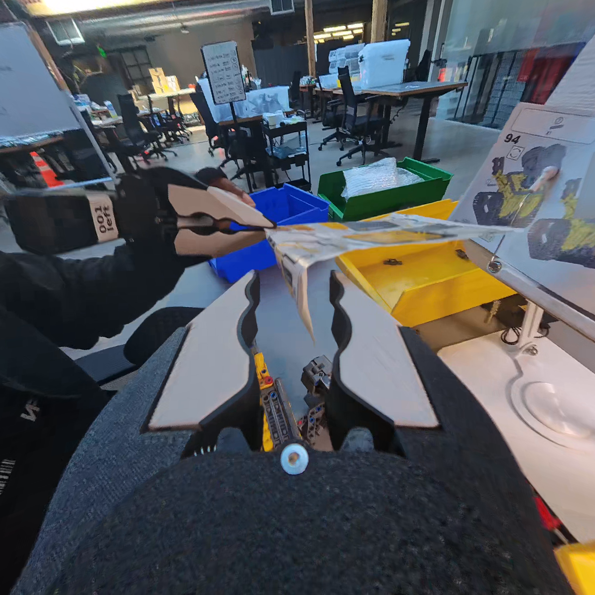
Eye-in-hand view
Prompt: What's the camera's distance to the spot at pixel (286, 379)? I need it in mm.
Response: 365 millimetres

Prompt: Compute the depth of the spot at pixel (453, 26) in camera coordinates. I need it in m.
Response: 4.310 metres

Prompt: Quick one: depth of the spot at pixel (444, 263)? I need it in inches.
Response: 20.3 inches

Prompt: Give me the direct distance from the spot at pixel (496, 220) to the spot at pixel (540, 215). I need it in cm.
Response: 4.0 centimetres

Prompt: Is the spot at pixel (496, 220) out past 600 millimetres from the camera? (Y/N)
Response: N

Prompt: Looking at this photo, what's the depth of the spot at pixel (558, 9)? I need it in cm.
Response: 300.6 centimetres

